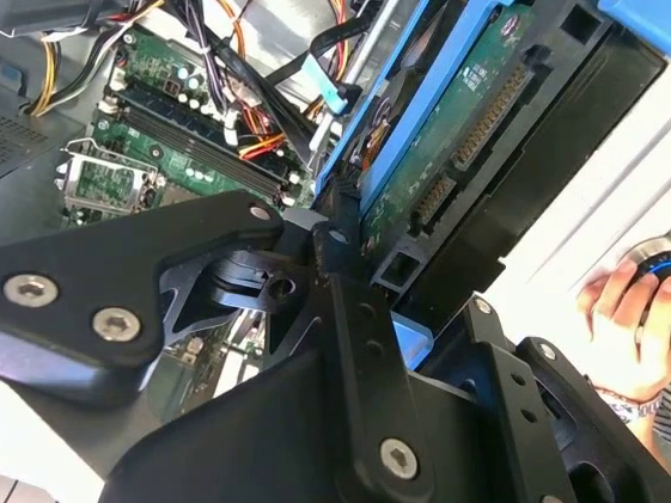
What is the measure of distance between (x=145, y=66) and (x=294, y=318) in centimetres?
31.6

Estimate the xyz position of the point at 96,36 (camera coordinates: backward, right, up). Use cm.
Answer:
(-34.9, -17.4, 15.7)

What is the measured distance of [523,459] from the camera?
7.1 centimetres

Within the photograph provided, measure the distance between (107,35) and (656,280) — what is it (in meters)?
0.47

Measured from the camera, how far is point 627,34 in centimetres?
8.9

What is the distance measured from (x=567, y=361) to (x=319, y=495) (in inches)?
3.15

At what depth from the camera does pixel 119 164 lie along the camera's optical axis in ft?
1.24

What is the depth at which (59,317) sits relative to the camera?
6.3 centimetres

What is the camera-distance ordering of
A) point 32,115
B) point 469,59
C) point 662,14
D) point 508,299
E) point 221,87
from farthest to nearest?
point 508,299 → point 32,115 → point 221,87 → point 469,59 → point 662,14

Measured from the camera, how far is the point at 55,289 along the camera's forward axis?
6.7 cm

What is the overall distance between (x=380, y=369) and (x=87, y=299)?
0.04 m

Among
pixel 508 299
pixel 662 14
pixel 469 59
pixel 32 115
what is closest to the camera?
pixel 662 14

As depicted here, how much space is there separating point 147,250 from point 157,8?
319mm

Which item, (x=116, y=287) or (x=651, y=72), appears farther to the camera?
(x=651, y=72)

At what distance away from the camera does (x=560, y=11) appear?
3.58 inches

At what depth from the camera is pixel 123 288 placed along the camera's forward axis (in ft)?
0.24

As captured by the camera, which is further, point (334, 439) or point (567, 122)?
point (567, 122)

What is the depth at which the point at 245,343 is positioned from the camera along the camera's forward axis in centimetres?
49.0

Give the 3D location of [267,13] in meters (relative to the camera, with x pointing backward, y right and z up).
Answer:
(-0.345, -0.049, 0.173)

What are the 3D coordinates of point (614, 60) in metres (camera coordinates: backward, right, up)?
(-0.093, 0.056, 0.038)

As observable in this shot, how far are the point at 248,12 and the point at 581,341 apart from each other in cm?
43.0

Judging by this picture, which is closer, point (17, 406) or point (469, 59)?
point (17, 406)

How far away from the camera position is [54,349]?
0.196ft
